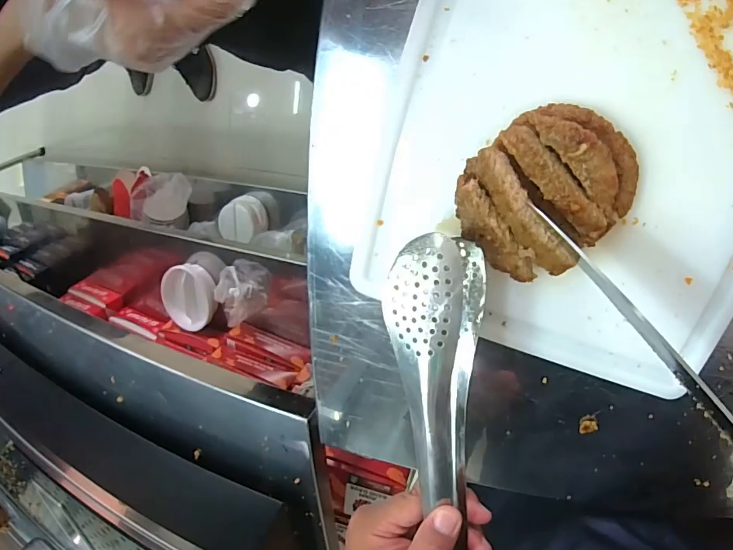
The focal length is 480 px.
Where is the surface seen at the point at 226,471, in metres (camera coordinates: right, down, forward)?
(-0.180, 0.225, 0.518)

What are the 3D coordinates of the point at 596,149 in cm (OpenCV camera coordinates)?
(11.1, -6.5, 21.0)

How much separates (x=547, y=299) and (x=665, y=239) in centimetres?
8.2

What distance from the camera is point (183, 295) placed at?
0.888 meters

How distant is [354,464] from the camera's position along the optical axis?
0.585 meters

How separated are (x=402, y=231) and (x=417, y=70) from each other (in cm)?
9.9

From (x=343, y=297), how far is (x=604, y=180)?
203 mm

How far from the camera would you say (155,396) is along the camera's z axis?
20.47 inches

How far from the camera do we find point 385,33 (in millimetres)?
264

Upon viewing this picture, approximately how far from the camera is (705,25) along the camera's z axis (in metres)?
0.177

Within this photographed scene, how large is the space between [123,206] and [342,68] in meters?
1.159

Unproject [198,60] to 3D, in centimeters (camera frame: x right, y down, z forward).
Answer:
(-52.6, -60.8, 123.2)

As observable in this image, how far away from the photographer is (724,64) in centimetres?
18.0

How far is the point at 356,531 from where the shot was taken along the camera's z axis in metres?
0.286

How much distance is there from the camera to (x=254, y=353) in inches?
32.72

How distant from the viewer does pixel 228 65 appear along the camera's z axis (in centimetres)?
123.2
